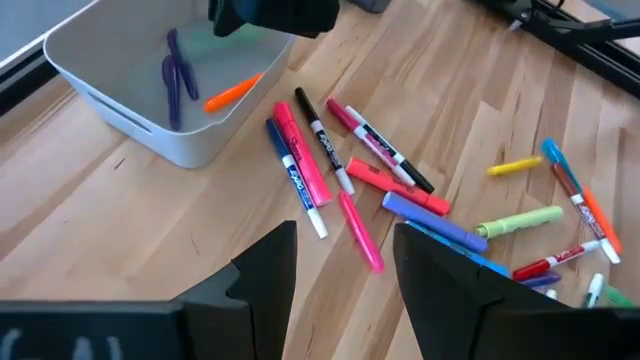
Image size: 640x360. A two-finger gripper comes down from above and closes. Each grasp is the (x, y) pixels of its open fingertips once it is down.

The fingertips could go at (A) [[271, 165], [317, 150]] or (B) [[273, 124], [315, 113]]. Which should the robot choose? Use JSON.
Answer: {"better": "A", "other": "finger_hits_object"}

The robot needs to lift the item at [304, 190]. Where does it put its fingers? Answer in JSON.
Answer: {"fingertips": [[277, 175], [321, 160]]}

